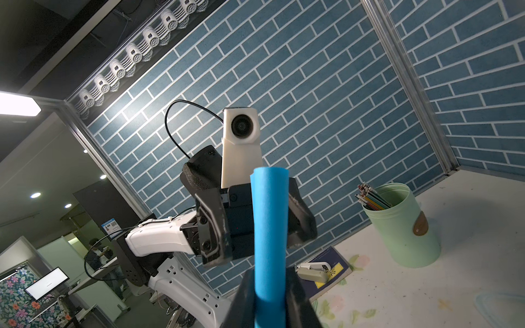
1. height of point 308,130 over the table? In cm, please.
35.2 cm
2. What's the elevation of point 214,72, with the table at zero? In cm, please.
67.2 cm
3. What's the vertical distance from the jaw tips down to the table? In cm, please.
37.0 cm
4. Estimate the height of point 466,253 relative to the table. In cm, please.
0.0 cm
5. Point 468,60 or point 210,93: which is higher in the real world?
point 210,93
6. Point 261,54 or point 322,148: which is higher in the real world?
point 261,54
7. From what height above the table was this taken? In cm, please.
42.7 cm
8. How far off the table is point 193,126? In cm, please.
58.3 cm
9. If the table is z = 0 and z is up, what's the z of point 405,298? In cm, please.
0.0 cm
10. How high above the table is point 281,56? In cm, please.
58.7 cm
